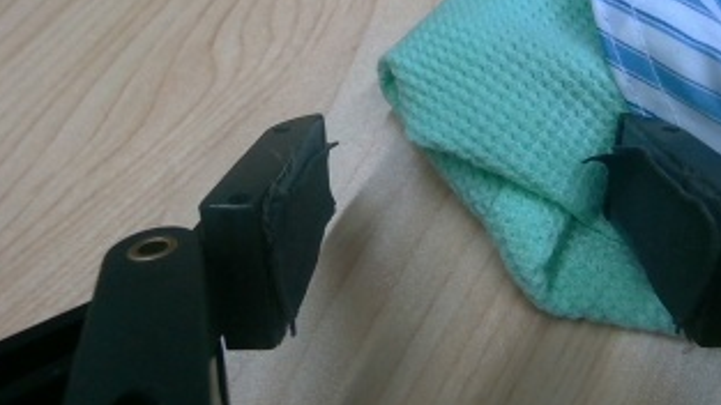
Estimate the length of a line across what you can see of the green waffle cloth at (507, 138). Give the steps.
Actual size ≈ 4.0 cm
Edges: (431, 159), (623, 108)
Apparent size = √((623 − 431)² + (159 − 108)²) = 199 px
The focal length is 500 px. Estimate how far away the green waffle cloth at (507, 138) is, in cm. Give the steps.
Distance = focal length × actual size / apparent size = 500 × 4.0 / 199 = 10.1 cm
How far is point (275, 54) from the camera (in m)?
0.129
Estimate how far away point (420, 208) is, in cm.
11.0
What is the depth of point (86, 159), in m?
0.118
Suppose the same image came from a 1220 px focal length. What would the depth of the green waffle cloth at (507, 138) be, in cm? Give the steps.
Distance = focal length × actual size / apparent size = 1220 × 4.0 / 199 = 24.5 cm
